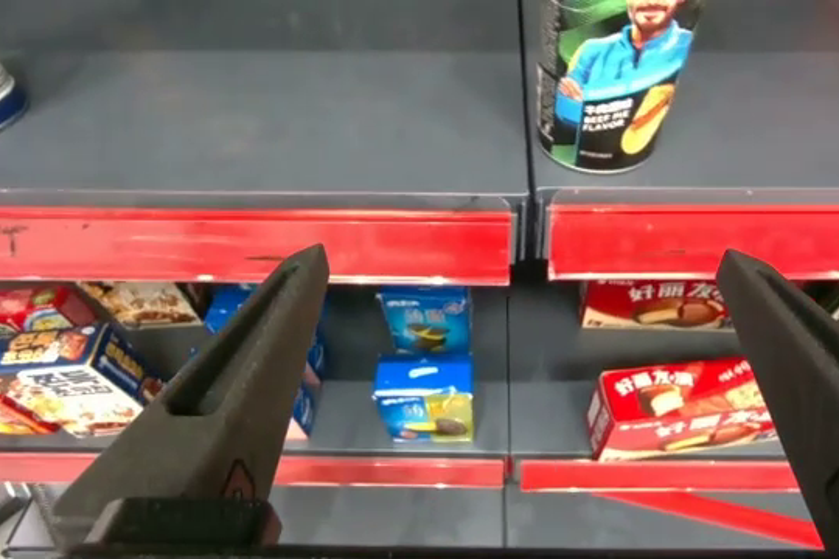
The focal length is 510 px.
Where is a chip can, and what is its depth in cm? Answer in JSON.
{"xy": [614, 41], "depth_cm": 22.0}
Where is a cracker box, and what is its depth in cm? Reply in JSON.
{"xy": [681, 406], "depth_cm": 50.2}
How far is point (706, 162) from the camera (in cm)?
27.9
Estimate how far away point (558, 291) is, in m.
0.704
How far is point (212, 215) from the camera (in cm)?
26.0
